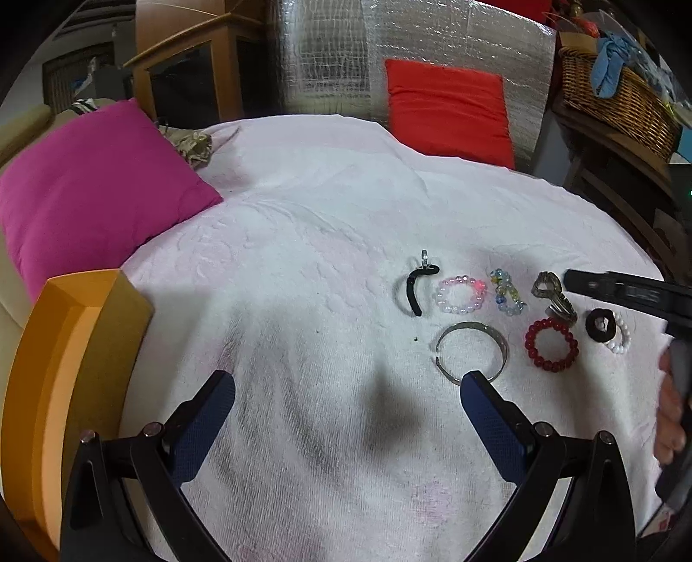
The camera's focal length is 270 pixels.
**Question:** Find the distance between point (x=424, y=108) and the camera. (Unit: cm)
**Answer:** 60.3 centimeters

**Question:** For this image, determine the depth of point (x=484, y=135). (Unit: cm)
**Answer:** 59.5 centimeters

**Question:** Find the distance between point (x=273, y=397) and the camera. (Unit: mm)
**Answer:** 176 millimeters

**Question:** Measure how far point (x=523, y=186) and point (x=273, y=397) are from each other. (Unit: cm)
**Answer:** 59.3 centimeters

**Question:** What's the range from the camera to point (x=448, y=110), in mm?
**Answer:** 591 millimeters

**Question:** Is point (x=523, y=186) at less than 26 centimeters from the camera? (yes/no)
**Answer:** No

